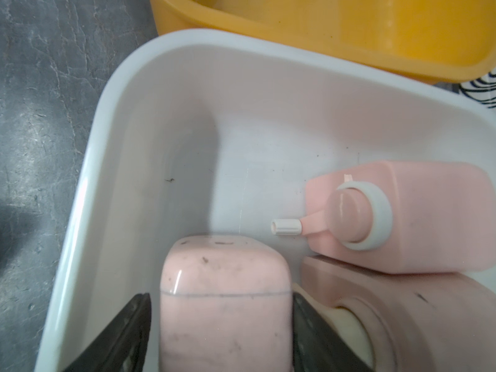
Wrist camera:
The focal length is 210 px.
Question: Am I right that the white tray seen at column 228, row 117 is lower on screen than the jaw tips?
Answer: No.

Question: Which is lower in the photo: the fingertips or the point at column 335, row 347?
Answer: The point at column 335, row 347 is lower in the photo.

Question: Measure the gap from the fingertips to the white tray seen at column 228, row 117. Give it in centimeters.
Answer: Close to 11.3 centimeters.

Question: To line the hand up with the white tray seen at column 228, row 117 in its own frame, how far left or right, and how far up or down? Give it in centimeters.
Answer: Go 0.7 centimeters right and 6.1 centimeters up.

